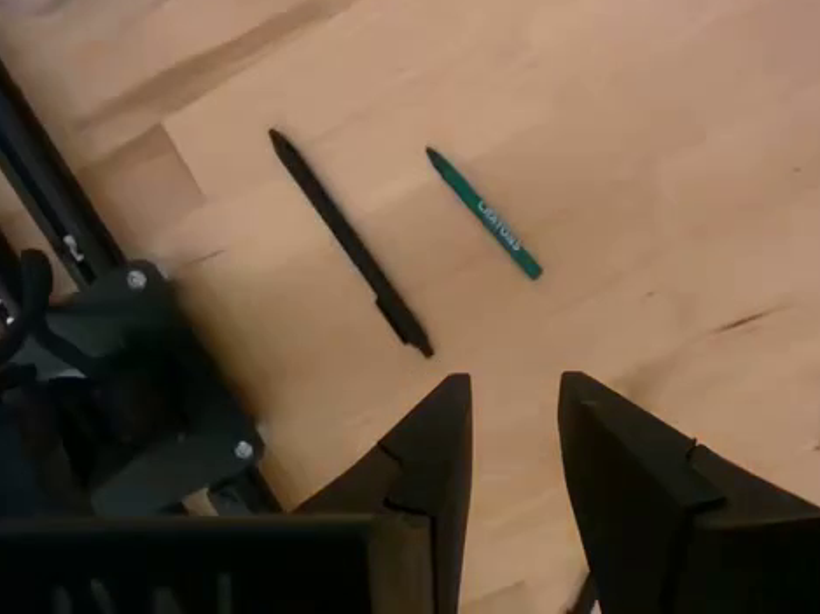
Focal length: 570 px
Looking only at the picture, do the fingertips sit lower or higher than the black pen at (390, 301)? lower
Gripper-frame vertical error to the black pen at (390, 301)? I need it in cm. down 4.9
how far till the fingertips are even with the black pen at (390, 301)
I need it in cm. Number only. 19.8
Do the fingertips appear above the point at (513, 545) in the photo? yes
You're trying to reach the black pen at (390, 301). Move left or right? left
